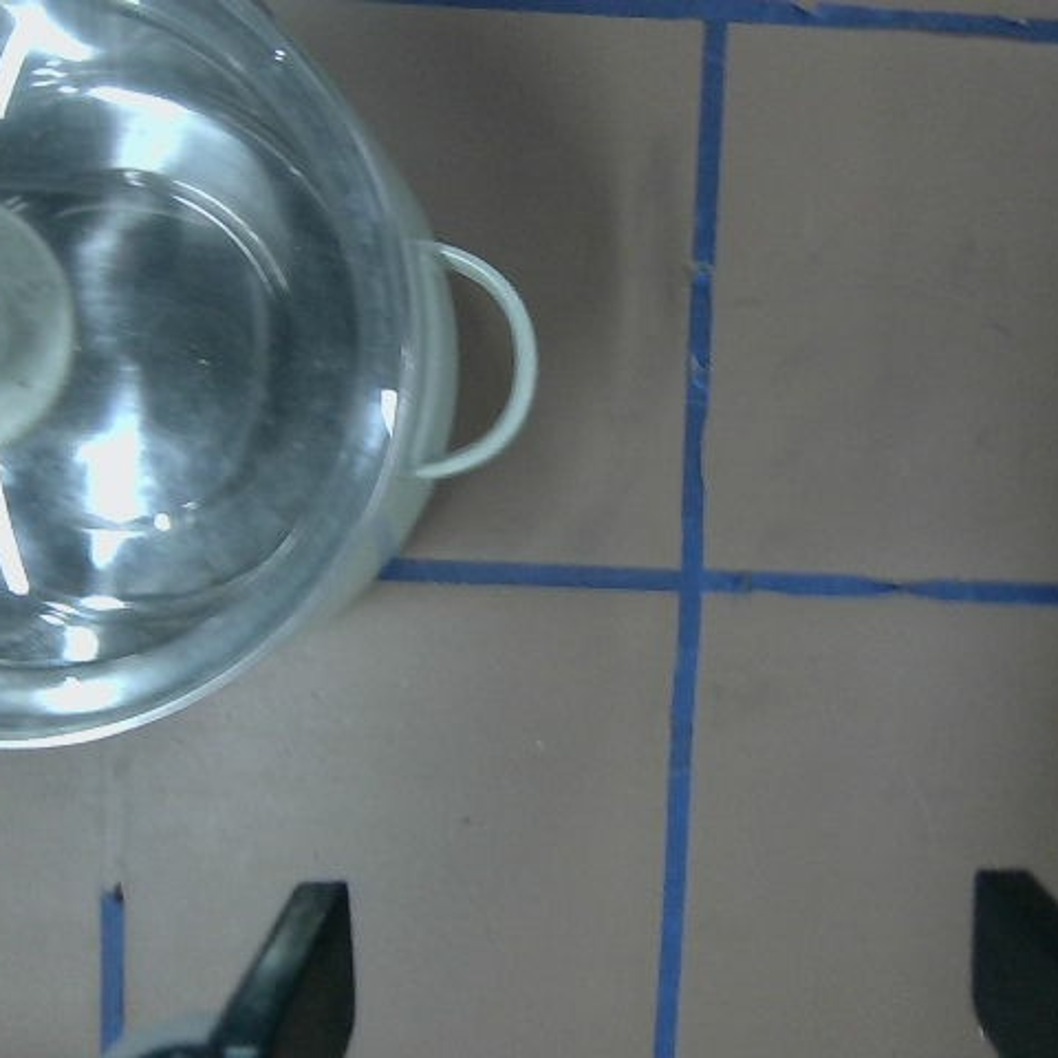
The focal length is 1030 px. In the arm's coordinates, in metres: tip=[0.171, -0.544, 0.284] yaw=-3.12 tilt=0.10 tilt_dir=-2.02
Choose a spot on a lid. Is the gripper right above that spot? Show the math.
Lid: at (159, 441)
Where the gripper would land: (581, 646)
Offset right in the image ≈ -0.160 m
Offset up in the image ≈ 0.089 m
Image right, in the arm's axes = (cos(yaw), sin(yaw)) = (cos(-3.12), sin(-3.12)) = (-1.000, -0.022)
Image up, in the arm's axes = (-sin(yaw), cos(yaw)) = (0.022, -1.000)
Move = offset right * image right + offset up * image up = -0.160 * (-1.000, -0.022) + 0.089 * (0.022, -1.000) = (0.162, -0.085) m
Target = tip + move = (0.171, -0.544) + (0.162, -0.085) = (0.333, -0.629) m
Length of the move = sqrt(0.162^2 + (-0.085)^2) = 0.183 m
Lined up (within 0.02 m)? 0.183 >= 0.02, so no
